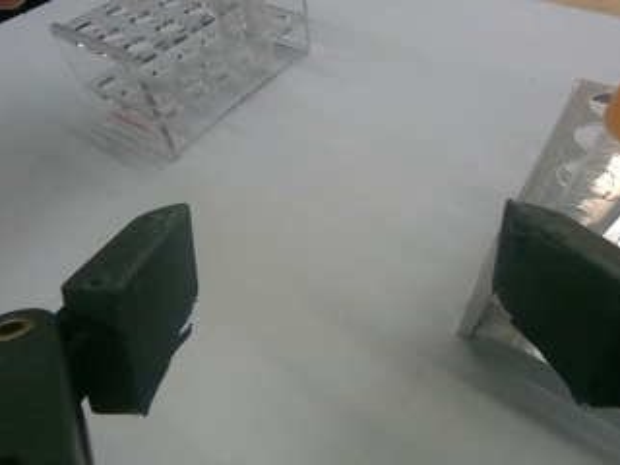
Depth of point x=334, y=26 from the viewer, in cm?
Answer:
37.5 cm.
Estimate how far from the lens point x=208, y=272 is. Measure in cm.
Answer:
22.4 cm.
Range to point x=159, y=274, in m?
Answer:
0.081 m.
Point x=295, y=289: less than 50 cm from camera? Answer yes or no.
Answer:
Yes.
